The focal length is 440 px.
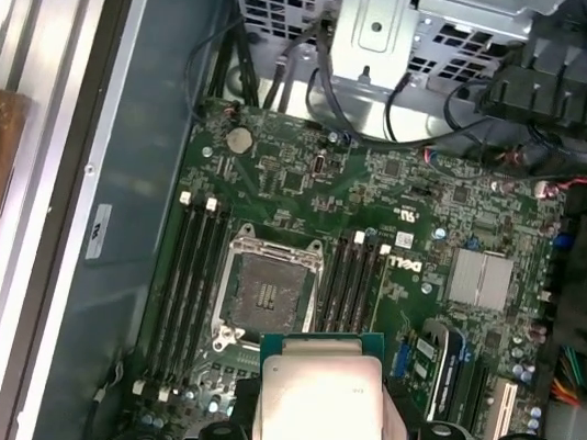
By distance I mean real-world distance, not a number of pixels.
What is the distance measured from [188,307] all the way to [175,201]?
8.4cm

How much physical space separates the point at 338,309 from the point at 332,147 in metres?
0.128

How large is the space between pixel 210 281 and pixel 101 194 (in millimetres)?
150

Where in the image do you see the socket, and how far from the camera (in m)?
[270, 290], 0.341 m

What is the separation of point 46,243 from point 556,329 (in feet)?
1.089

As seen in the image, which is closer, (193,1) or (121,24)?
(121,24)

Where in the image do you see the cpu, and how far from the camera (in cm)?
[322,416], 15.1 cm

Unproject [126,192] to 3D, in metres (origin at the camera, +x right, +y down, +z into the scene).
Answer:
(-0.098, -0.016, 0.255)

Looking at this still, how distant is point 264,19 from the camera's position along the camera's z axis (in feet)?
1.091

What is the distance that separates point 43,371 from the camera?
19.3cm

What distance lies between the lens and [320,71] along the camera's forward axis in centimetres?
27.9

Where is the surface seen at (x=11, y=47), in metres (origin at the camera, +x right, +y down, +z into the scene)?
(-0.242, -0.148, 0.372)

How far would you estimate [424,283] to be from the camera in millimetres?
342

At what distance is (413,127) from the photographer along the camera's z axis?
1.182 feet

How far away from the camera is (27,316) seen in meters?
0.192

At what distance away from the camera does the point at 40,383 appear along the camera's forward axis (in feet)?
0.632

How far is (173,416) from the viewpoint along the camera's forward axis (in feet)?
1.108

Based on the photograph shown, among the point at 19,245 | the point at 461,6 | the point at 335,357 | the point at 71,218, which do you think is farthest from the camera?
the point at 19,245

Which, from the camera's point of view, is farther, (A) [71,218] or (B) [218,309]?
(B) [218,309]
